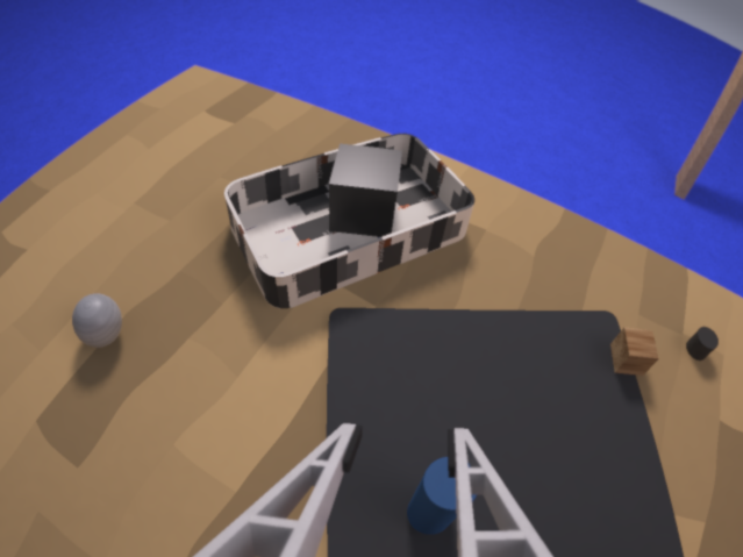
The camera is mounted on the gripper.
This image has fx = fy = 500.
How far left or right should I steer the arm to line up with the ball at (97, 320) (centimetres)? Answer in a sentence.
I'd say 22.8 cm left.

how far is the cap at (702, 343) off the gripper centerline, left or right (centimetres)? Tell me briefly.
About 23.7 cm right, I think.

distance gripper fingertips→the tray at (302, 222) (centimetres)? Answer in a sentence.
Distance is 30.4 cm.

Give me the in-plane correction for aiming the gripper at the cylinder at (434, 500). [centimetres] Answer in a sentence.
It needs 0.9 cm right and 6.6 cm down.

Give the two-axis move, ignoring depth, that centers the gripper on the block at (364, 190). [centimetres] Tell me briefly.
Approximately 4.9 cm left and 8.7 cm up.

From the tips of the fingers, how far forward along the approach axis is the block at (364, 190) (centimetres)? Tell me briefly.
Looks like 24.3 cm.

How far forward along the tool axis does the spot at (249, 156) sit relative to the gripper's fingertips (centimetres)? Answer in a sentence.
The spot at (249, 156) is 33.6 cm ahead.

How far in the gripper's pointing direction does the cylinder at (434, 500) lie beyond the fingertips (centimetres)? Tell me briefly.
Around 6.1 cm to go.

